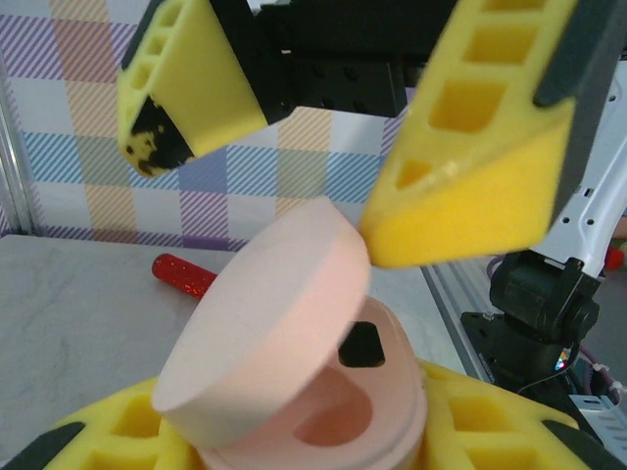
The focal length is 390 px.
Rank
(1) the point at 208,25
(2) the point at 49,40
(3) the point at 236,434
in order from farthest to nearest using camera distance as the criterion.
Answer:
(2) the point at 49,40 → (1) the point at 208,25 → (3) the point at 236,434

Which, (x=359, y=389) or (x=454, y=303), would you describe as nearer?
(x=359, y=389)

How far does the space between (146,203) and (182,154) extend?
0.628 meters

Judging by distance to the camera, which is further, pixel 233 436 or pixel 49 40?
pixel 49 40

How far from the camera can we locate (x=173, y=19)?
0.427 feet

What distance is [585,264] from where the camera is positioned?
1.084ft

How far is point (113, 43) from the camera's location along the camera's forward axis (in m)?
0.596

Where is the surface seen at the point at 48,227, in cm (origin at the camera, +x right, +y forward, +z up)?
(-49.9, 73.3, 1.7)

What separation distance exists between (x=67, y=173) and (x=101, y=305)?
32.4 cm

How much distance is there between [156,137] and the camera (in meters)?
0.125

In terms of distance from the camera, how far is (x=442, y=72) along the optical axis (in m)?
0.068

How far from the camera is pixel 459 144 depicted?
6.1 cm

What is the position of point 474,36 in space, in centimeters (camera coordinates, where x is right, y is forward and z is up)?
(2.9, 6.7, 3.5)

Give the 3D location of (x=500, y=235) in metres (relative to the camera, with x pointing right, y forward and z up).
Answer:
(0.035, 0.071, 0.000)

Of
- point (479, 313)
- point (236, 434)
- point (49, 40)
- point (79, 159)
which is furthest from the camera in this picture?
point (79, 159)

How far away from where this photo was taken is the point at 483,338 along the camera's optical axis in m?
0.471

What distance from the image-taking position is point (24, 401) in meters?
0.357

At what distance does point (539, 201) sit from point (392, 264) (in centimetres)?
2.7

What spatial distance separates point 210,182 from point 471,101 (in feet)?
2.154

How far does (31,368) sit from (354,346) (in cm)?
44.8

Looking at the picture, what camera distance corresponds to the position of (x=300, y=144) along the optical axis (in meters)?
0.654

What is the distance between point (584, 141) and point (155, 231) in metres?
0.746

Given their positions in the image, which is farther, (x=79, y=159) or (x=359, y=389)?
(x=79, y=159)
